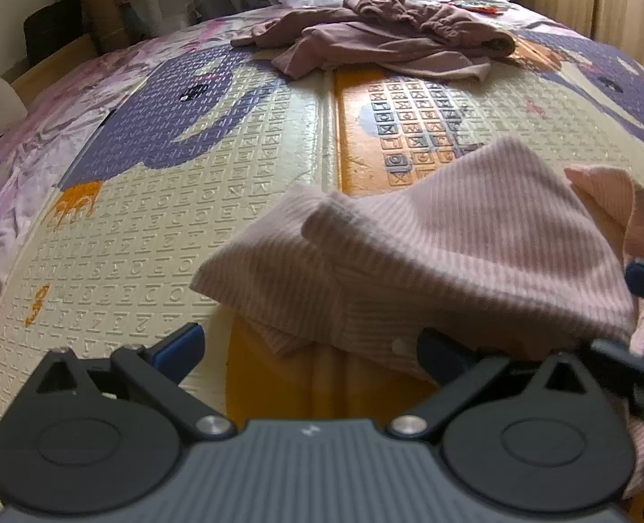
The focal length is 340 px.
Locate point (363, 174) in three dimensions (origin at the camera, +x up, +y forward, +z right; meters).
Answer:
(0.075, 0.278, 0.036)

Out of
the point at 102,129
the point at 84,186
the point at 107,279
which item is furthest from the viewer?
the point at 102,129

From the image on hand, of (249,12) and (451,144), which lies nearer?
(451,144)

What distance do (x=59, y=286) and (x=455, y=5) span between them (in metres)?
1.161

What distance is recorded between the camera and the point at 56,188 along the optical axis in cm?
36.4

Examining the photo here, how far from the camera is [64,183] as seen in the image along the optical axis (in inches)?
14.22

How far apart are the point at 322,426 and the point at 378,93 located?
0.390 meters

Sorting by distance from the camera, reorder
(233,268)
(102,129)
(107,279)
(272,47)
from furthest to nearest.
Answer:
(272,47), (102,129), (107,279), (233,268)

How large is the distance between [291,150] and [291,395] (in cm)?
22.8

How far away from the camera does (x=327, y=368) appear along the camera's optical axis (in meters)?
0.183

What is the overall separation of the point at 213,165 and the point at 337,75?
23.0 cm

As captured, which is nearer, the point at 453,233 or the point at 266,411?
the point at 453,233

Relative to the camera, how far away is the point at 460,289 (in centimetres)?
10.6

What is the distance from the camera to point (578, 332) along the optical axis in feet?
0.289

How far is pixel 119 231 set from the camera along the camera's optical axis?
27.7 centimetres

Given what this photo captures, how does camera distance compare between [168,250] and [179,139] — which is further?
[179,139]

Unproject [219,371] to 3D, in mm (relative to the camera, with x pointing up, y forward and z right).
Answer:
(-67, 187, -61)

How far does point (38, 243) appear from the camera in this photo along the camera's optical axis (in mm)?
297

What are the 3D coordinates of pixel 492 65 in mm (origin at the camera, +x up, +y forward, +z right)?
(288, 387, 257)

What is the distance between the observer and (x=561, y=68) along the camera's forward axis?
38.4 cm

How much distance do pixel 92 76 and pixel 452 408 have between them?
1.337 metres

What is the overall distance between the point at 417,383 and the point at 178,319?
0.159 meters

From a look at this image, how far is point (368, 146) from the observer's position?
301mm
